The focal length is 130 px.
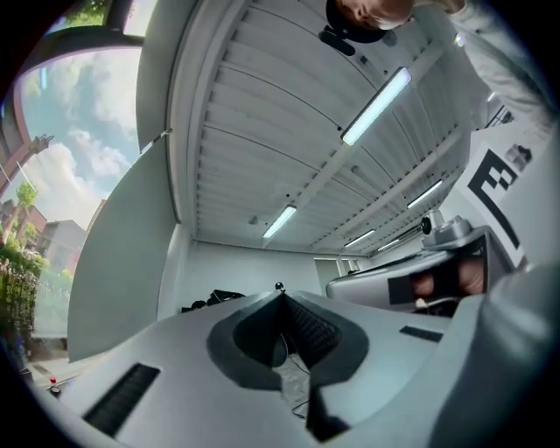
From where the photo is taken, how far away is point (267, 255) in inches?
156.34

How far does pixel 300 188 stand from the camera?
7.721 ft

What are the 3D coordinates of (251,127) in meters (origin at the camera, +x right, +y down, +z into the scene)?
(-0.350, -1.208, 1.384)

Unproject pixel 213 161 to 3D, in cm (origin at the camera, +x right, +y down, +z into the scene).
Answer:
(-97.6, -93.6, 169.3)

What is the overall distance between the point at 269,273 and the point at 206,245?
1.94 meters

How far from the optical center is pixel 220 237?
342.2 centimetres

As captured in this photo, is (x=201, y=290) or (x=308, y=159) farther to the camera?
(x=201, y=290)

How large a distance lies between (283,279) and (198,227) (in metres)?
2.78

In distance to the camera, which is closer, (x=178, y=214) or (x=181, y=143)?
(x=181, y=143)

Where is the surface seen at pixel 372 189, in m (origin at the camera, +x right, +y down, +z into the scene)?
(2.030, -0.798, 2.515)

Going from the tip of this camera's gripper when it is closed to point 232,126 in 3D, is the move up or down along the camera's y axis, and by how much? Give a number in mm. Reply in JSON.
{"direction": "up", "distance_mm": 1266}

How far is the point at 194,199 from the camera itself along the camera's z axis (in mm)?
2112

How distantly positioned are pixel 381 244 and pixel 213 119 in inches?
270.01

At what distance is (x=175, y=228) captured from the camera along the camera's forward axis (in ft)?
7.04

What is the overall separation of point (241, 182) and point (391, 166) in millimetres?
2845

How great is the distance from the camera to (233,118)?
4.127ft

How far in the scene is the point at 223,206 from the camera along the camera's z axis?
2.51 meters

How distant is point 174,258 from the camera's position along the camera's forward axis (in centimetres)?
189.4

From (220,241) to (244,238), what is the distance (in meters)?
0.69

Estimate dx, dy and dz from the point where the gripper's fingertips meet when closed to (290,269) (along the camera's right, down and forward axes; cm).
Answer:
(33.5, 136.0, 395.1)

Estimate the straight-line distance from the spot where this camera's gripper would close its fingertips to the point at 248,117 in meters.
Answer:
1.81

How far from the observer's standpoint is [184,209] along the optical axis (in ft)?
6.63

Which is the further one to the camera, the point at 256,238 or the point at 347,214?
the point at 256,238

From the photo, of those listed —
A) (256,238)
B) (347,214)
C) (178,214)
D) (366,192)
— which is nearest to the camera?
(178,214)

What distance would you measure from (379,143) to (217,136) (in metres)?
2.41

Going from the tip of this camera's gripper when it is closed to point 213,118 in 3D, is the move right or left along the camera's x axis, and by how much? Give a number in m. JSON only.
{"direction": "left", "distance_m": 0.790}

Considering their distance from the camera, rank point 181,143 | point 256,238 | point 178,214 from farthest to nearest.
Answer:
point 256,238 → point 178,214 → point 181,143
